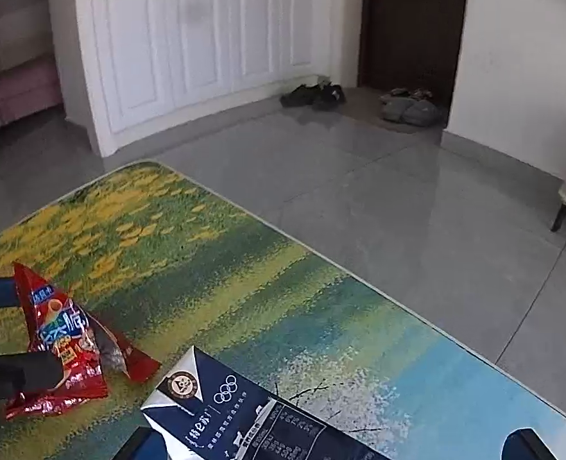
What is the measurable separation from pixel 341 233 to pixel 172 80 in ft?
4.36

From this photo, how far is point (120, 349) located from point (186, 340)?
4.5cm

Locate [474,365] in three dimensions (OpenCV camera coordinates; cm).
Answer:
(10.8, 7.4, 19.6)

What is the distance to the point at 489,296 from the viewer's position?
876 mm

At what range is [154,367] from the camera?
0.694 feet

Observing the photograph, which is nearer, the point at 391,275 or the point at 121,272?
the point at 121,272

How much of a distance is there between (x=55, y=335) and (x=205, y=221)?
0.18 meters

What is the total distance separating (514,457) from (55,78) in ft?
12.38

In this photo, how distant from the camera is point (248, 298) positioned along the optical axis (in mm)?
254

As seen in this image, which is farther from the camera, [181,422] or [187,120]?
[187,120]

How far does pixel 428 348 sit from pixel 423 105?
6.399ft

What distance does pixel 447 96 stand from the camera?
6.894 feet

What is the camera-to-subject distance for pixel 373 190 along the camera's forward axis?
52.35 inches

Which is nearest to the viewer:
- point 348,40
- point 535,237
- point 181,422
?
point 181,422

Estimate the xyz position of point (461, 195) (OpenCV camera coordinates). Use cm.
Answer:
(61.6, -14.3, 129.6)

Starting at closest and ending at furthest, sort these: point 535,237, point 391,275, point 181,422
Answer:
point 181,422 → point 391,275 → point 535,237

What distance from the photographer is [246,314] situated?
243 mm

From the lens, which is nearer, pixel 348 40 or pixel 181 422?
pixel 181 422

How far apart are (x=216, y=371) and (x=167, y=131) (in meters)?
2.00

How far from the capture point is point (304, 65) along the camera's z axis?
8.015 ft

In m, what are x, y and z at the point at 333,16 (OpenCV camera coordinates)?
(0.270, -1.404, 2.288)

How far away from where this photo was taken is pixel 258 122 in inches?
78.59

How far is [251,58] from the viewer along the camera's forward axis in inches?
84.83
